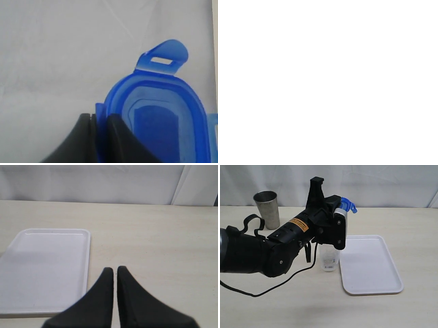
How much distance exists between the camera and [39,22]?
54.6cm

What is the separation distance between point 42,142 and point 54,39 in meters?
0.226

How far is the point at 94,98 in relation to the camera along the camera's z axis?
1.691 ft

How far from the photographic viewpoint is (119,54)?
53.9cm

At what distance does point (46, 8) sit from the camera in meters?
0.554

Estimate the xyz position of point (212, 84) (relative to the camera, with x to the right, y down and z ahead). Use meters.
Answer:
(0.224, 0.007, 0.532)

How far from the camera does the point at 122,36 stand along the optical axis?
548 millimetres

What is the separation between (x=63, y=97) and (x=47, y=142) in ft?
0.323

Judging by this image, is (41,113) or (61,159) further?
(41,113)

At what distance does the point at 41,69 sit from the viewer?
1.717 feet

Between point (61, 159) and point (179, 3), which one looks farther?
point (179, 3)

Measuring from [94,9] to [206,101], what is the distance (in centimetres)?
32.5

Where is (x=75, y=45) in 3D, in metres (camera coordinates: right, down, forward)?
(-0.075, -0.082, 0.539)

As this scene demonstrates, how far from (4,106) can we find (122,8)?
342 mm

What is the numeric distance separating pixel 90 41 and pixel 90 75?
0.261 feet

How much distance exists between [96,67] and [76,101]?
0.281ft

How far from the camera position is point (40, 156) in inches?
19.14

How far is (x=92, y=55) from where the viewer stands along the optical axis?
0.536 metres

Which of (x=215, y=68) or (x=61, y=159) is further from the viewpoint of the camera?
(x=215, y=68)

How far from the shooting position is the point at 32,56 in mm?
528

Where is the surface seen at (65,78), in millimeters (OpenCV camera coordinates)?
(-94, -7, 522)
